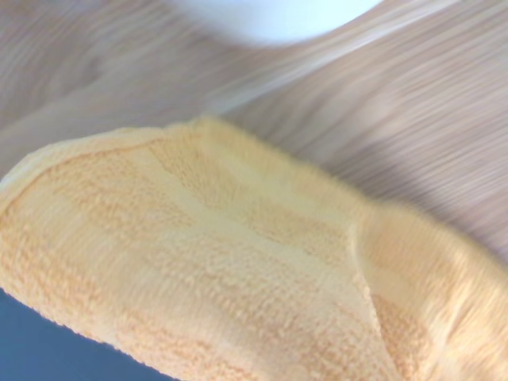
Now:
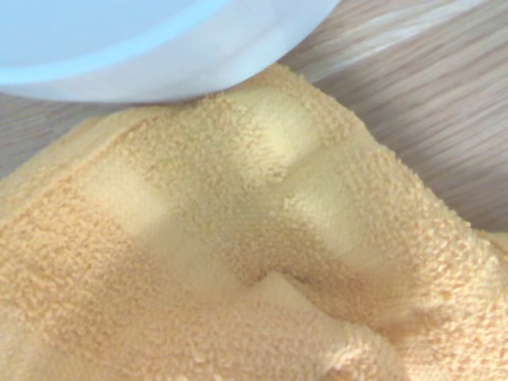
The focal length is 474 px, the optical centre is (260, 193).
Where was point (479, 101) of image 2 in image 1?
[485, 47]
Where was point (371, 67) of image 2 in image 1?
[416, 26]
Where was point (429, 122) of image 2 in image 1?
[454, 60]
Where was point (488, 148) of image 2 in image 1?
[492, 76]
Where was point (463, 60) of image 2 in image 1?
[474, 22]
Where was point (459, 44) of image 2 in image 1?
[472, 12]
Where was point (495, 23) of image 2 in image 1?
out of view
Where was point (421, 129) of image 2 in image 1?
[449, 65]
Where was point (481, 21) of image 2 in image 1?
out of view
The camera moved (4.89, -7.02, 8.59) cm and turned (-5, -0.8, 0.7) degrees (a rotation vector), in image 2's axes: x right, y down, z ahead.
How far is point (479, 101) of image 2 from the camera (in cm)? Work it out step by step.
Match in image 1: (485, 47)
Lens distortion: small
Corrected for the turn = (485, 47) rotated by (5, 0.8, -0.7) degrees = (498, -4)
Disparity in y = -4 - 101 = -105 px
Pixels from centre = -4 - 193 = -197 px
Depth = (focal length × move down - pixels from centre × move ahead) / disparity = (474 × (-7.02) - (-197) × 8.59) / (-105) = (-3327.48 - (-1692.23)) / (-105) = -1635.25 / (-105) = 15.6 cm
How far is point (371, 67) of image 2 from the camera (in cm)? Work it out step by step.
Match in image 1: (416, 26)
Lens distortion: small
Corrected for the turn = (416, 26) rotated by (5, 0.8, -0.7) degrees = (427, -25)
Disparity in y = -25 - 67 = -92 px
Pixels from centre = -25 - 193 = -218 px
Depth = (focal length × move down - pixels from centre × move ahead) / disparity = (474 × (-7.02) - (-218) × 8.59) / (-92) = (-3327.48 - (-1872.62)) / (-92) = -1454.86 / (-92) = 15.8 cm
